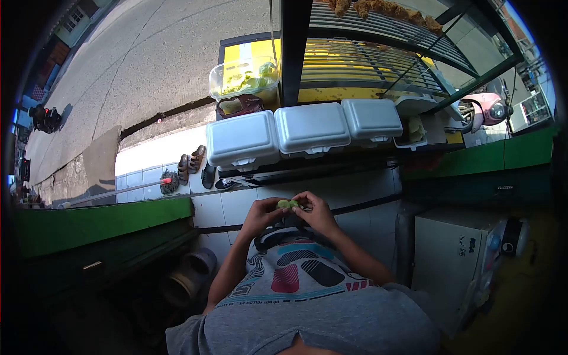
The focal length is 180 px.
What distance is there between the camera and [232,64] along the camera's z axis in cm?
59.1

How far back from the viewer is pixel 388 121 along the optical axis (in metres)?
0.44

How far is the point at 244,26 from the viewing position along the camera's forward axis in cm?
153.4

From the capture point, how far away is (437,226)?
3.040ft

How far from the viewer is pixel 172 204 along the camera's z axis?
3.385 ft

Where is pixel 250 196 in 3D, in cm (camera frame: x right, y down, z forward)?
(-28.1, 16.1, 134.3)

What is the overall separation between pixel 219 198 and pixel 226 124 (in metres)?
1.03

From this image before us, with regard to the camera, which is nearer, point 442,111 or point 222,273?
point 222,273

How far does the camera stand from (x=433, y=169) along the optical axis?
777mm

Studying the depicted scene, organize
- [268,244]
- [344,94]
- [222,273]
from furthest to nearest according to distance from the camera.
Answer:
[344,94] > [268,244] > [222,273]

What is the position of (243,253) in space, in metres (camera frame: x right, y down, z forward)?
(-0.108, 0.191, 0.404)

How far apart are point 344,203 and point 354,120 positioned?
104.5 centimetres

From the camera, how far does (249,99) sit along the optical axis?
486 mm

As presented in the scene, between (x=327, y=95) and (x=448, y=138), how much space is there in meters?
0.62

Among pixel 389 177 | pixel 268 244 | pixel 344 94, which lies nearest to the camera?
pixel 268 244

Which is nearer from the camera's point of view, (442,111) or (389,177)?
(442,111)

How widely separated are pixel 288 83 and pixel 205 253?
4.268ft

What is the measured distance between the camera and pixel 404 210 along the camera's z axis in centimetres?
135.8

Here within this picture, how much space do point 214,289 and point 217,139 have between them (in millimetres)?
377

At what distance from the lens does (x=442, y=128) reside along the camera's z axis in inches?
22.48

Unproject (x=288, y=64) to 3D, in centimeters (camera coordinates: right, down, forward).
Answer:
(0.1, -21.5, 30.7)

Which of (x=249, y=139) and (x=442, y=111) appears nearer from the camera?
(x=249, y=139)

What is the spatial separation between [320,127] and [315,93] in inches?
7.70
